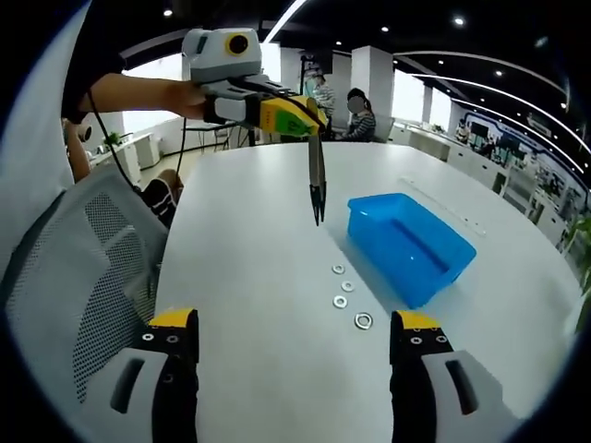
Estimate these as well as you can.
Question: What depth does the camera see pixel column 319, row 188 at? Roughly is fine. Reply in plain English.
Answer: Relative to the camera, pixel column 319, row 188 sits at a depth of 17 cm.

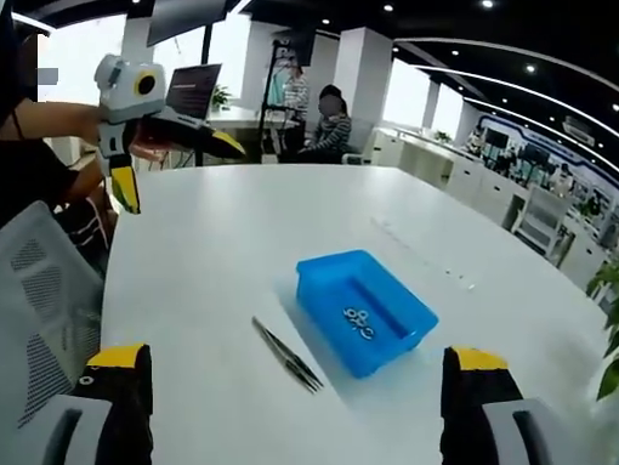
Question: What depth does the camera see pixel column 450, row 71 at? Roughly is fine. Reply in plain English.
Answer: Relative to the camera, pixel column 450, row 71 sits at a depth of 415 cm.

